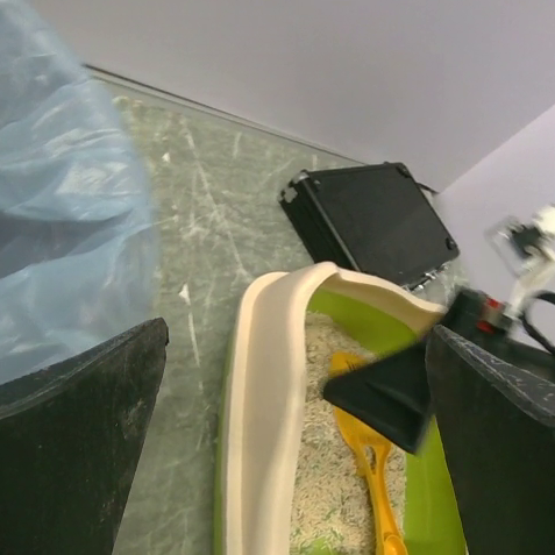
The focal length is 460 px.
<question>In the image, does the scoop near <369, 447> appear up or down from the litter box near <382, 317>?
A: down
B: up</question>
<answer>A</answer>
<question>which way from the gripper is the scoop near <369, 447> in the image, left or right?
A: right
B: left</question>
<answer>A</answer>
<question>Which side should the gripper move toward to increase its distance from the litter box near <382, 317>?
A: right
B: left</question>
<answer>B</answer>
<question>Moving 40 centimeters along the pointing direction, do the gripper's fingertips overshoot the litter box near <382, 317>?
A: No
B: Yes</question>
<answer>B</answer>
